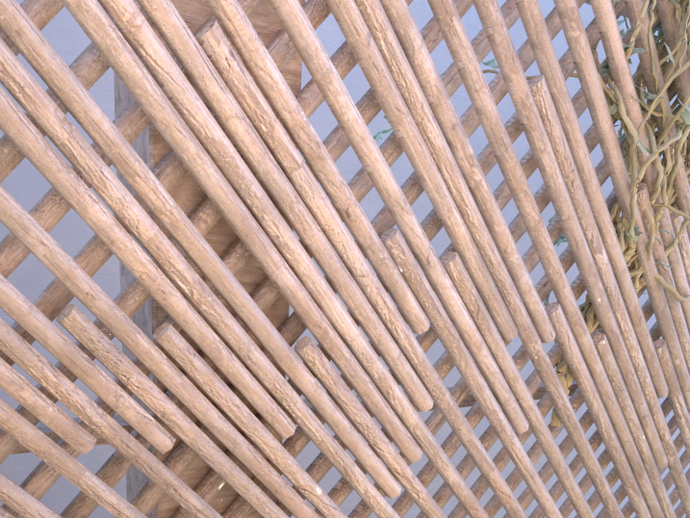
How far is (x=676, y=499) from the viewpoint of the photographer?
224cm

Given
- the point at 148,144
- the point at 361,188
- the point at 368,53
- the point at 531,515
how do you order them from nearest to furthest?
the point at 148,144 < the point at 368,53 < the point at 361,188 < the point at 531,515

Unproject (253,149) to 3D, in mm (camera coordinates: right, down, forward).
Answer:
(-129, -141, 1250)

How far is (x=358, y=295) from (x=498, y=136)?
0.38m

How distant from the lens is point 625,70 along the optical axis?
5.59 ft

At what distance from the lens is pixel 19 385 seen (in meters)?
1.06

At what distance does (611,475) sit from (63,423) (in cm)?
148

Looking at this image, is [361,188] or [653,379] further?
[653,379]

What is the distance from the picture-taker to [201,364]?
1.22 metres

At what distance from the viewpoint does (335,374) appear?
138cm

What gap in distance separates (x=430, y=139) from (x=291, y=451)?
1.85 ft

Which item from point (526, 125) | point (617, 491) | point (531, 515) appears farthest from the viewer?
point (617, 491)

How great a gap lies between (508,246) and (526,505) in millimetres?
643

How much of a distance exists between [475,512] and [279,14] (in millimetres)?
977

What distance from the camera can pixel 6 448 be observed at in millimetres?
1111

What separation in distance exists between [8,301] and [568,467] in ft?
4.20

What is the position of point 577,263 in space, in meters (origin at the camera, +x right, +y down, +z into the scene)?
(0.48, 0.01, 1.74)

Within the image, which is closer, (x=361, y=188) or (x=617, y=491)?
(x=361, y=188)

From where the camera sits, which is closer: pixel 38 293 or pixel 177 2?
pixel 177 2

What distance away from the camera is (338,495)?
4.86 feet

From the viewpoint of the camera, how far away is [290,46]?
1.34 m

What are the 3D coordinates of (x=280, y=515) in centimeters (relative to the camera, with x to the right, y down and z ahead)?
(-11, 43, 133)

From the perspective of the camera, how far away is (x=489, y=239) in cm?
155
